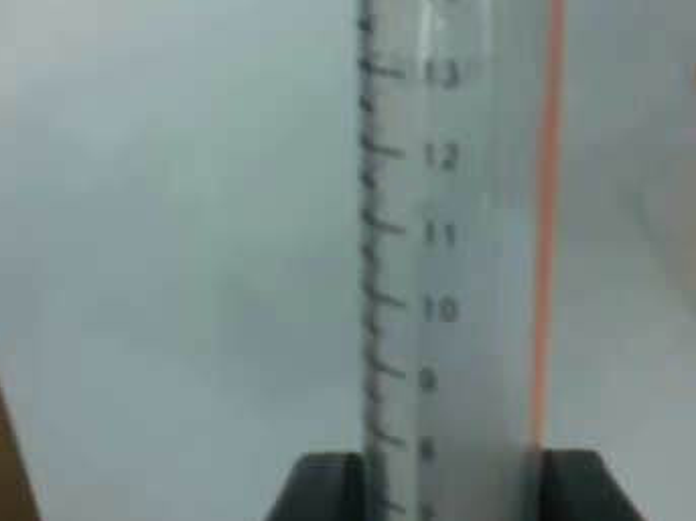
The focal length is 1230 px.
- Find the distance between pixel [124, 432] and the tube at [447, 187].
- Estimated: 27.8 centimetres.
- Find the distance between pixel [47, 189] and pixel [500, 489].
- Estimated: 31.6 centimetres.
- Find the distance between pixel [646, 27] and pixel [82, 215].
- Estimated: 18.1 centimetres.
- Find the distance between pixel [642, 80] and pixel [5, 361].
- Estimated: 20.6 centimetres.
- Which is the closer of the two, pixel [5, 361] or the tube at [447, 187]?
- That's the tube at [447, 187].
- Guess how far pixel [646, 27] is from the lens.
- About 36.0 centimetres.
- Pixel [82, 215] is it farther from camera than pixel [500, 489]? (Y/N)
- Y
